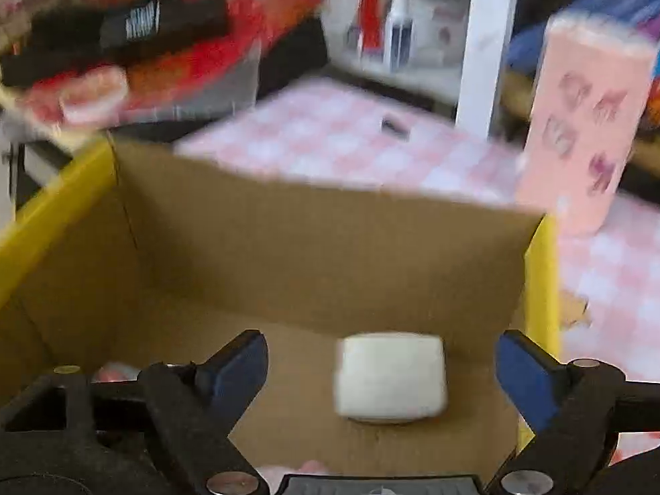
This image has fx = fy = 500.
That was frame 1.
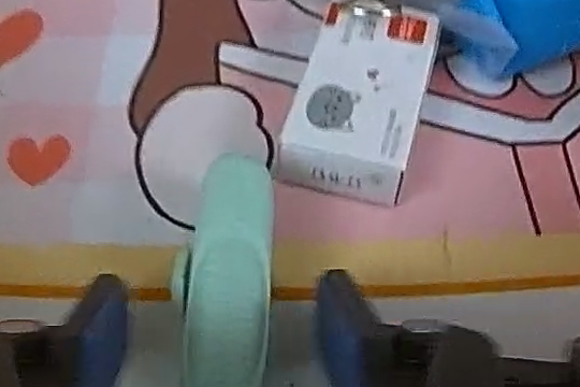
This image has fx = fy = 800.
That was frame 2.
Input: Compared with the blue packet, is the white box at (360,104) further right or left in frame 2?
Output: left
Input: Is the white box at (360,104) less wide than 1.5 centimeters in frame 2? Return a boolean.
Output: false
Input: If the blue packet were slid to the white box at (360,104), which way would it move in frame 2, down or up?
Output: down
